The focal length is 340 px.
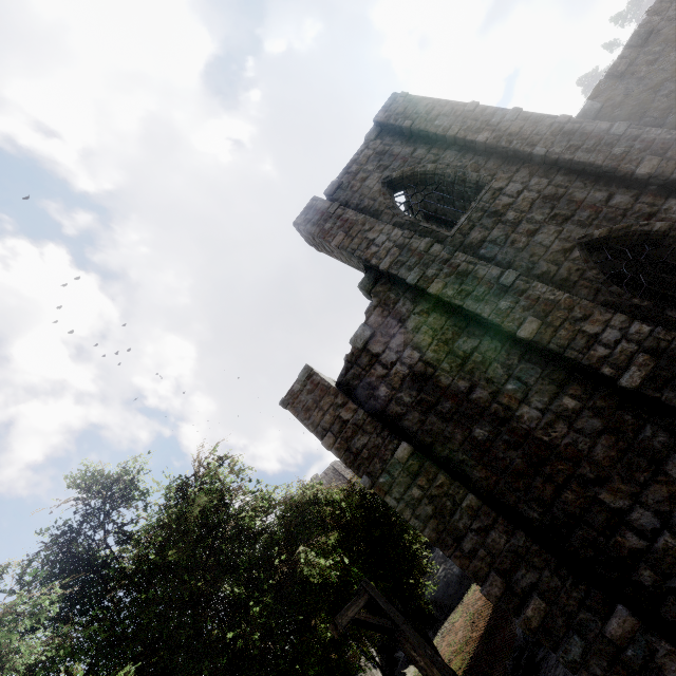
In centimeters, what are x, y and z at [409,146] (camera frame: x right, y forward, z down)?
(237, 1123, -637)

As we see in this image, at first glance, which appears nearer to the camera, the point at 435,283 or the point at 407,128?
the point at 435,283

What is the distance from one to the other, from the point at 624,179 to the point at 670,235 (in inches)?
68.3

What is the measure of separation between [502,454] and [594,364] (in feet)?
8.43

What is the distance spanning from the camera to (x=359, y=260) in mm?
10289

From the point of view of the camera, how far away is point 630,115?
28.3 feet

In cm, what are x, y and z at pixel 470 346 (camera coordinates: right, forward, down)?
(320, 815, 22)

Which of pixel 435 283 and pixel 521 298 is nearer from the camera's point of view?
pixel 521 298

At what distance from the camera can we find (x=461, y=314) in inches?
335

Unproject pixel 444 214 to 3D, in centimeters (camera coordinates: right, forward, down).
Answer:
(469, 1493, -544)

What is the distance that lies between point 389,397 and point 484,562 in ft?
12.4

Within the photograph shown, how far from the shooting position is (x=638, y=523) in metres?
6.02

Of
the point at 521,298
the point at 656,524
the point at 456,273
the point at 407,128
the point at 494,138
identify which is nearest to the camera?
the point at 656,524

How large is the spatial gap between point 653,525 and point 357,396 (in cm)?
607

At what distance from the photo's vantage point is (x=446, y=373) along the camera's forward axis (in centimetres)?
816

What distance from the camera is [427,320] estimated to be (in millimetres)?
8789

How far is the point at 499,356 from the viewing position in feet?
25.7

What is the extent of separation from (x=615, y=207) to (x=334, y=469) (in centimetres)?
5374

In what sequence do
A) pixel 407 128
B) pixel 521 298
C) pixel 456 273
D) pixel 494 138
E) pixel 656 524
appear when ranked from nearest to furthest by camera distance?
1. pixel 656 524
2. pixel 521 298
3. pixel 456 273
4. pixel 494 138
5. pixel 407 128

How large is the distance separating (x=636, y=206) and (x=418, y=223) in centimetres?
500

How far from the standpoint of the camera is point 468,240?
29.9 ft

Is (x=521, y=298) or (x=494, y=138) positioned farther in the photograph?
(x=494, y=138)

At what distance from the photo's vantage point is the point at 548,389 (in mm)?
7227
